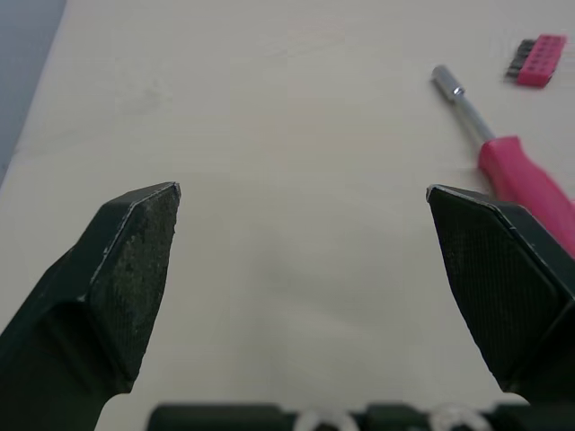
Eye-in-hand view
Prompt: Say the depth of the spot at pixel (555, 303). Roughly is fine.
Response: 55 millimeters.

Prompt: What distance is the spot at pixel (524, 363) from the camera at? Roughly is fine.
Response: 62 millimeters.

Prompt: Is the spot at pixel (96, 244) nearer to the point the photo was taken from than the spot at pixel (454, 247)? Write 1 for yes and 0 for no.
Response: 1

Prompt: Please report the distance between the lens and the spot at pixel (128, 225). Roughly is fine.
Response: 65 millimeters.

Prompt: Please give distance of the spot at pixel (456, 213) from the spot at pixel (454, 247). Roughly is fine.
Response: 8 millimeters.

